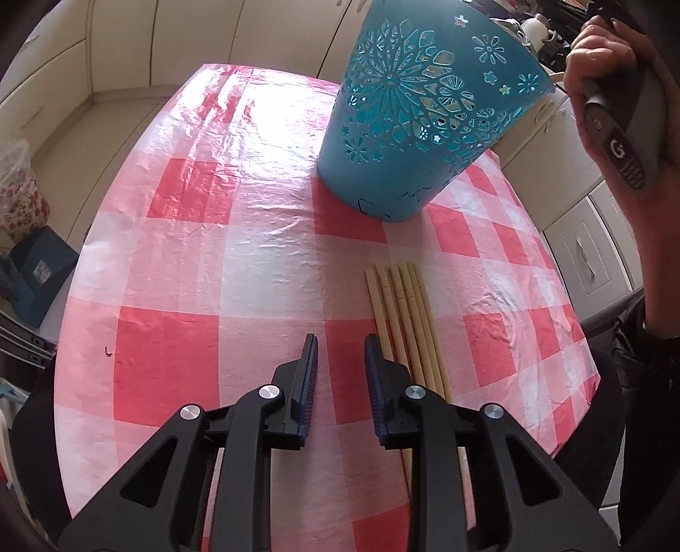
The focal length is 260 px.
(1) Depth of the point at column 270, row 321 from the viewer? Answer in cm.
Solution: 12.7
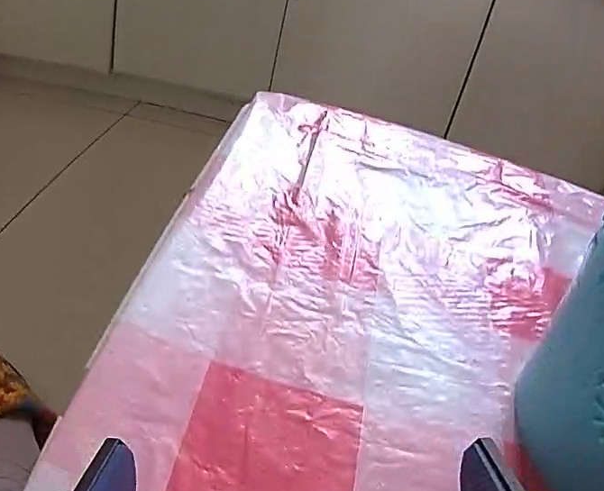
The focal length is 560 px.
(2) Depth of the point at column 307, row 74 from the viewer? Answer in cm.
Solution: 107.8
